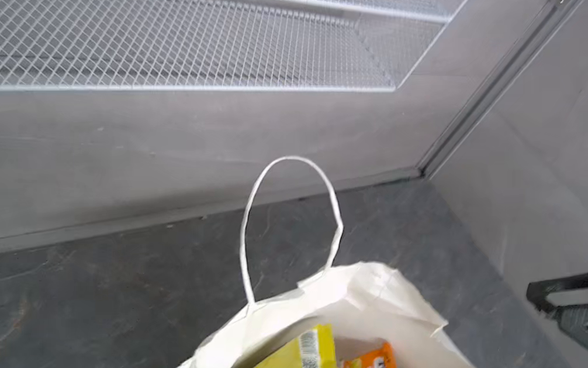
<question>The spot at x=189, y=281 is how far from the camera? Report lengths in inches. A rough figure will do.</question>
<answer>Close to 20 inches.</answer>
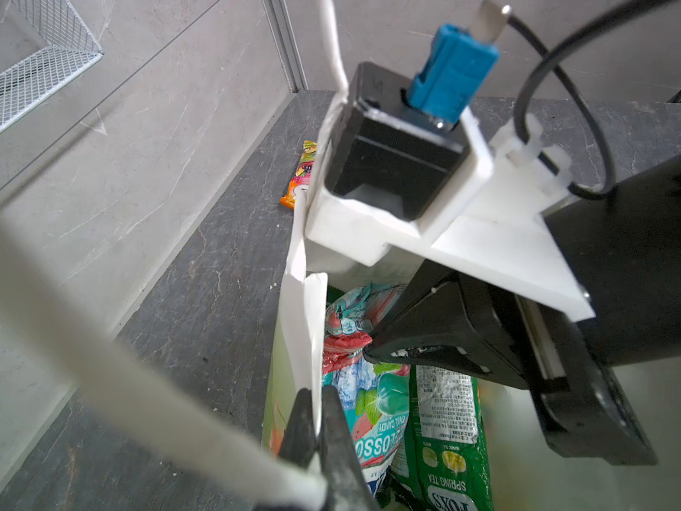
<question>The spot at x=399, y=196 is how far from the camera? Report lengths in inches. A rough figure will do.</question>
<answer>Close to 3 inches.</answer>
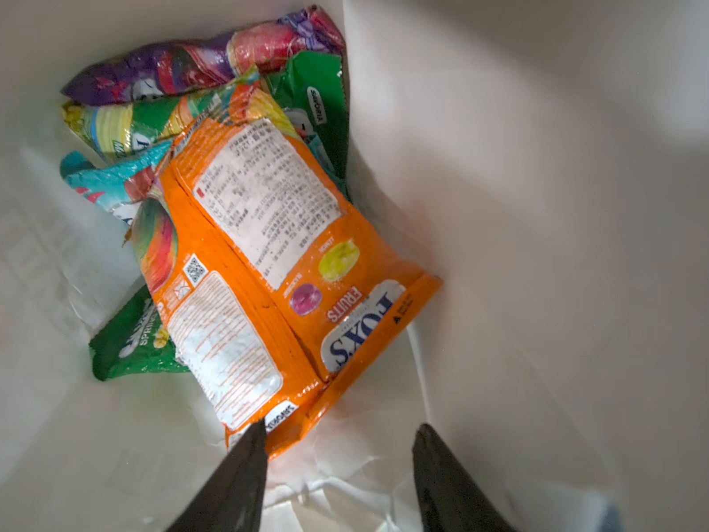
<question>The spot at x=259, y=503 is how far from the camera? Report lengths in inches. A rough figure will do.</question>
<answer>Close to 3 inches.</answer>
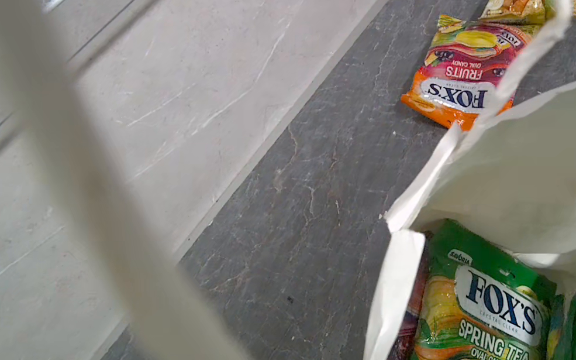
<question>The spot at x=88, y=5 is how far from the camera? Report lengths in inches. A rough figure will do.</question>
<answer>Close to 17 inches.</answer>
